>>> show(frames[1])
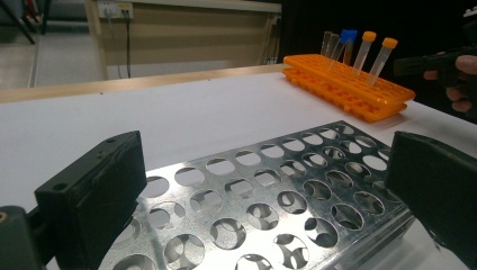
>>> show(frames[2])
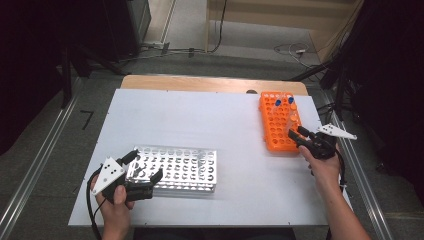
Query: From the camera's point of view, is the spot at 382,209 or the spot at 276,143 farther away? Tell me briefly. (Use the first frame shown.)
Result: The spot at 276,143, by depth.
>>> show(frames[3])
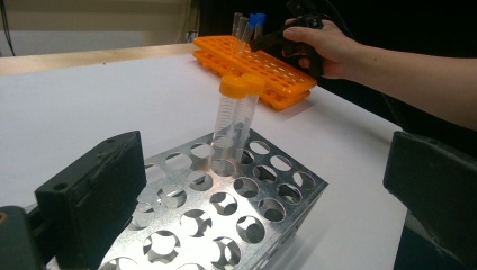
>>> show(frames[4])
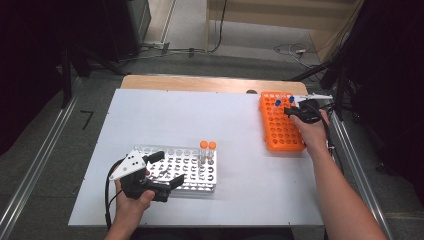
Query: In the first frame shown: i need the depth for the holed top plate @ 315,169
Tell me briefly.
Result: 7.1 in.
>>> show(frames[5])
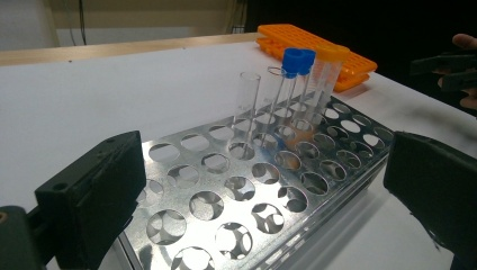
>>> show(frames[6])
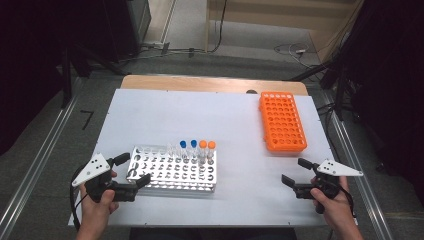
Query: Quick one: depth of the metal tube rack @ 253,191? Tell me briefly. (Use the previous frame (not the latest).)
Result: About 5.8 in from the camera.
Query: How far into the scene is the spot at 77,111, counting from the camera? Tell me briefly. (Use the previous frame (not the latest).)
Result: The camera is 11.0 in from the spot at 77,111.
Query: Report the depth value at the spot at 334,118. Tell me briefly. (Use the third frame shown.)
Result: I'd estimate 18.6 in.
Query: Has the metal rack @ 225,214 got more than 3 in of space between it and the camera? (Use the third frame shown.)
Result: Yes
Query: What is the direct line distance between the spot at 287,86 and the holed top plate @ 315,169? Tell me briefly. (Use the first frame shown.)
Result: Best guess: 14.9 in.
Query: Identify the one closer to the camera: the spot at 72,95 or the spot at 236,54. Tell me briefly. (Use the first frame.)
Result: The spot at 72,95, by the look of it.
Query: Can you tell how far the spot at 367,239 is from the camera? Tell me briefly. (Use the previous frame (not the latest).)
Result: The depth is 8.9 in.
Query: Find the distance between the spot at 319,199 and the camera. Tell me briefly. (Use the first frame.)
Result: Maybe 6.1 in.
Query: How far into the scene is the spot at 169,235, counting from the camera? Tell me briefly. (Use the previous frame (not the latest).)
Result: Looks like 4.6 in.
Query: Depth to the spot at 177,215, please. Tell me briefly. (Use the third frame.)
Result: Estimated at 5.7 in.
